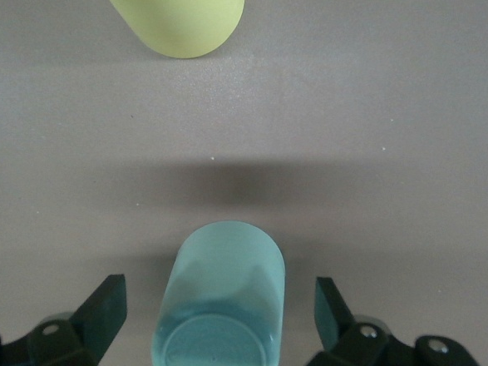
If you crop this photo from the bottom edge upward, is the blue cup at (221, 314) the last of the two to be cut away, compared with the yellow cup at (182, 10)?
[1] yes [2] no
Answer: [2]
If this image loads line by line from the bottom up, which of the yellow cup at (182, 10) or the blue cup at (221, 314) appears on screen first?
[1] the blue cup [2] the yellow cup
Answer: [1]
